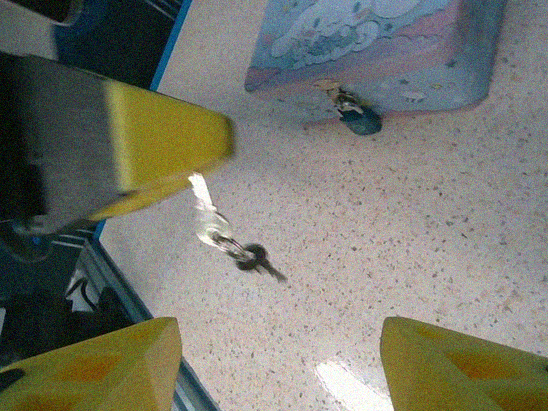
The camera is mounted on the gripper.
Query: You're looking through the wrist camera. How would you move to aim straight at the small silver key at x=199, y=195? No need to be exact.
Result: 3 centimetres to the left and 2 centimetres up to line up with the small silver key at x=199, y=195.
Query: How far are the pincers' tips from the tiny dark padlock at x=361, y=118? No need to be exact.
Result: 20 centimetres, roughly.
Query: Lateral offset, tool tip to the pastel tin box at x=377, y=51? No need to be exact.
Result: That's 6 centimetres to the right.
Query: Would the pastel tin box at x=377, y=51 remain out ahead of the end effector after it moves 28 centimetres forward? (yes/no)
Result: No.
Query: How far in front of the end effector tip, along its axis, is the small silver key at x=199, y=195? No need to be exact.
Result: I'd say 5 centimetres.
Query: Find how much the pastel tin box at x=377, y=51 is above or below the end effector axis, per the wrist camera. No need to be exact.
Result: I'd say 7 centimetres up.
